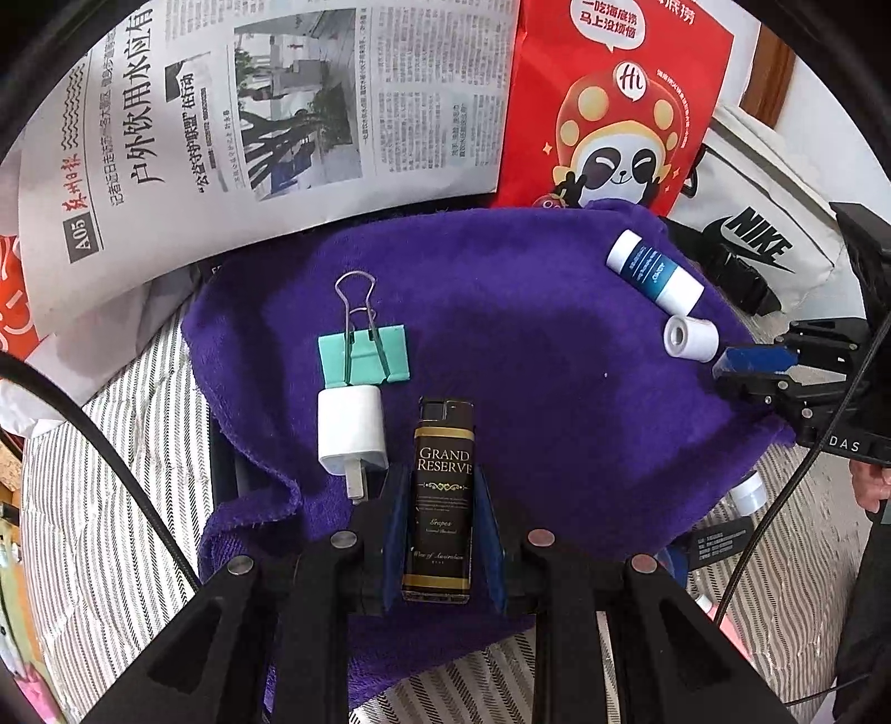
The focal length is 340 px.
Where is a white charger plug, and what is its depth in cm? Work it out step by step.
Pixel: (352, 435)
Edge pixels: (345, 386), (356, 492)
Size in the image = sqrt((356 - 345)^2 + (492 - 386)^2) = 107 px
Physical size: about 4.1 cm
Depth = focal length * physical size / size in the image = 340 * 4.1 / 107 = 13.0 cm
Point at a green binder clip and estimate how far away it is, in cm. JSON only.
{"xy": [365, 357], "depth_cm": 15.6}
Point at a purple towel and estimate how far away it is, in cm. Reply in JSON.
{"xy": [502, 346], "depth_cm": 18.2}
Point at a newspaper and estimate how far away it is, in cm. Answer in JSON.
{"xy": [251, 123], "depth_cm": 10.8}
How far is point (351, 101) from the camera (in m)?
0.12
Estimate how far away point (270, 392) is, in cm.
14.6
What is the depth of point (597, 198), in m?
0.23
